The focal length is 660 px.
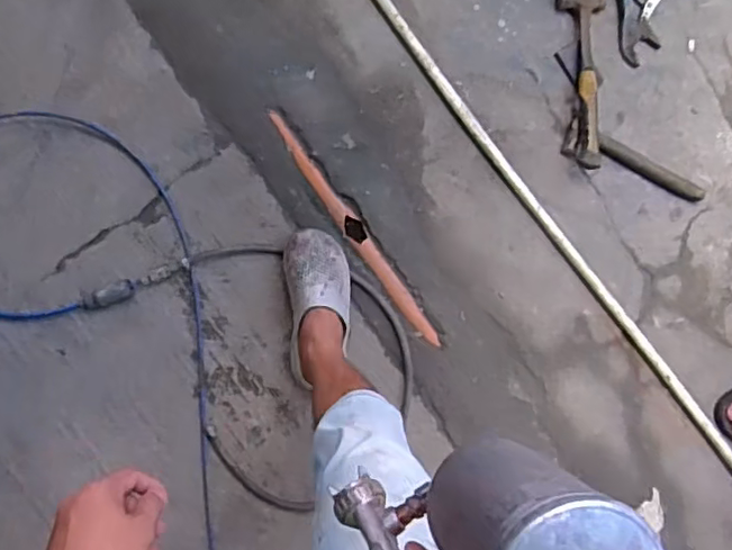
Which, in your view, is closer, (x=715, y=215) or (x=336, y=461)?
(x=336, y=461)

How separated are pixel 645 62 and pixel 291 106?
0.747 m

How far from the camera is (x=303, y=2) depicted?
4.127 feet

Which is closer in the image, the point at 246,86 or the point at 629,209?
the point at 246,86

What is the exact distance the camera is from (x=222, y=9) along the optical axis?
1227mm

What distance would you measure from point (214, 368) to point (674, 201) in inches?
37.95

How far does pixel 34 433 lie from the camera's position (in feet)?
3.764

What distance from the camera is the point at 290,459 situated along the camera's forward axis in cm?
120.6

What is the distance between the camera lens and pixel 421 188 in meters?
1.282

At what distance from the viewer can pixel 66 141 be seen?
117.7 centimetres

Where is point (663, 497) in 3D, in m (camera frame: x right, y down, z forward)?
(0.588, 0.440, 1.344)

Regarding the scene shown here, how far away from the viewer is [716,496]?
136.3cm

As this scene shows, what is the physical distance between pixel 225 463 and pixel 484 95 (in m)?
0.868

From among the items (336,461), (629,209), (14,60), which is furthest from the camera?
(629,209)

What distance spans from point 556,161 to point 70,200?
3.055 feet

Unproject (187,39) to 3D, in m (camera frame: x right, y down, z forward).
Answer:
(-0.335, -0.440, 1.221)

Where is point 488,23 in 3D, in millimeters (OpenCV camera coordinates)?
(246, -507, 1339)

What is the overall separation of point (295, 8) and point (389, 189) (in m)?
0.390

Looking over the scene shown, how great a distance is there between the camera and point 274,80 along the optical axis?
122.3cm

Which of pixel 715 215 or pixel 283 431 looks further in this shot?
pixel 715 215

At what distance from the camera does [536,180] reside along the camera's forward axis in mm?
1324

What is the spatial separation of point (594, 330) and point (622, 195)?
0.916 feet

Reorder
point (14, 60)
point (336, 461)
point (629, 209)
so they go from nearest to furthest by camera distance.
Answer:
point (336, 461), point (14, 60), point (629, 209)
